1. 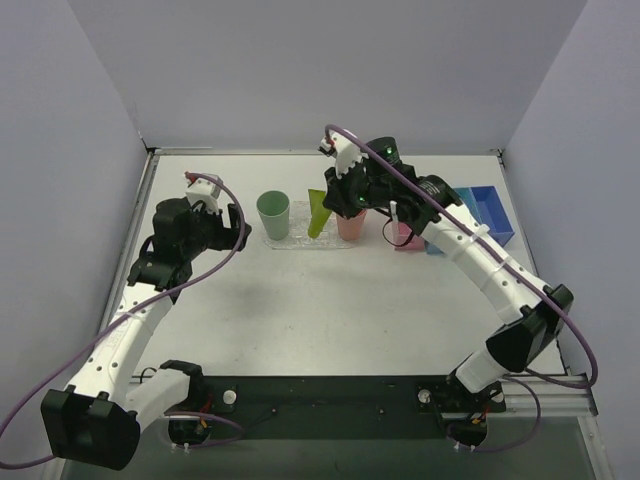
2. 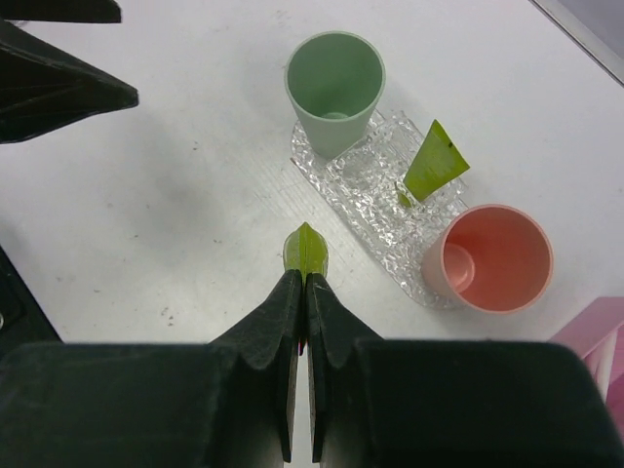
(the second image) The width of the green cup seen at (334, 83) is nine centimetres.
